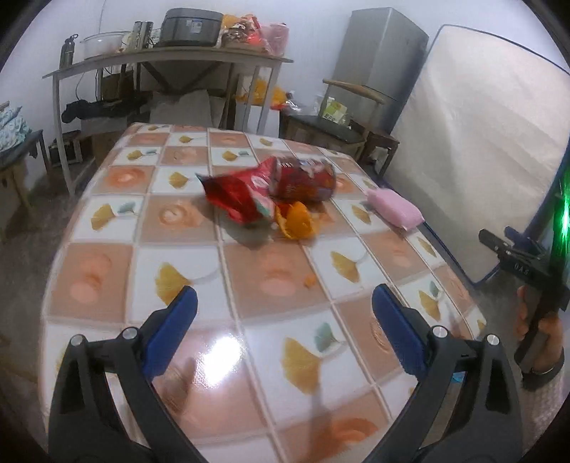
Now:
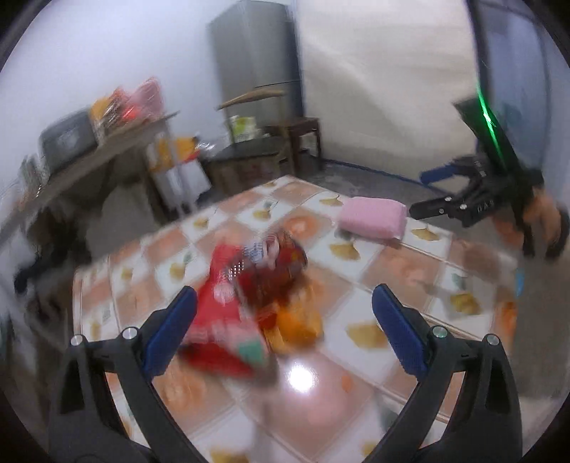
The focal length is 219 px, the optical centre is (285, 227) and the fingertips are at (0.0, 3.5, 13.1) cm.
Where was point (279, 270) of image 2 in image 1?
[312, 182]
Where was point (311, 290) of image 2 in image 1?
[323, 216]
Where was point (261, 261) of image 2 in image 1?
[305, 167]
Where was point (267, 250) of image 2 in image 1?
[314, 165]
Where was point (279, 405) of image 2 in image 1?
[247, 263]
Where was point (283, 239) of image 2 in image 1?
[328, 167]
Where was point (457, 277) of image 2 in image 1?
[433, 285]
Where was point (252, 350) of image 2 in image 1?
[263, 210]
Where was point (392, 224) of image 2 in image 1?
[406, 217]
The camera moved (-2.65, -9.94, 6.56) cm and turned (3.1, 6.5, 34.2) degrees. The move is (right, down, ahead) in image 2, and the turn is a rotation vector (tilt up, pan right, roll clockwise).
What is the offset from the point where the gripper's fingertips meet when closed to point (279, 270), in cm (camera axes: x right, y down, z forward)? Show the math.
In image 1: (312, 182)
Lens distortion: small
With the camera's turn undone = (312, 182) rotated by (-3.1, -6.5, -34.2) degrees = (262, 193)
Disparity in y = 193 − 270 = -77 px
Pixels from centre = 193 − 227 = -34 px
Depth = (focal length × move down − pixels from centre × move ahead) / disparity = (219 × (-9.94) − (-34) × 6.56) / (-77) = (-2176.86 − (-223.04)) / (-77) = -1953.82 / (-77) = 25.4 cm
Right of the camera = (x − centre x) × depth / focal length = (279 − 285) × 25.4 / 219 = -0.7 cm
Down from the camera = (y − centre y) × depth / focal length = (270 − 227) × 25.4 / 219 = 5.0 cm
From the fingertips = (right, down, depth) − fingertips = (-0.7, 5.0, 25.4) − (0.0, 3.5, 13.1) = (-0.7, 1.5, 12.3) cm
Is that point where the fingertips would close? no
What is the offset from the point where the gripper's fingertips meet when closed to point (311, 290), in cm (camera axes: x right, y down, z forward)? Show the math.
In image 1: (323, 216)
Lens distortion: small
With the camera's turn undone = (323, 216) rotated by (-3.1, -6.5, -34.2) degrees = (290, 215)
Disparity in y = 215 − 290 = -75 px
Pixels from centre = 215 − 227 = -12 px
Depth = (focal length × move down − pixels from centre × move ahead) / disparity = (219 × (-9.94) − (-12) × 6.56) / (-75) = (-2176.86 − (-78.72)) / (-75) = -2098.14 / (-75) = 28.0 cm
Right of the camera ≈ 3.4 cm
Down from the camera ≈ 8.2 cm
From the fingertips = (right, down, depth) − fingertips = (3.4, 8.2, 28.0) − (0.0, 3.5, 13.1) = (3.4, 4.7, 14.9) cm
Is that point where the fingertips would close? no
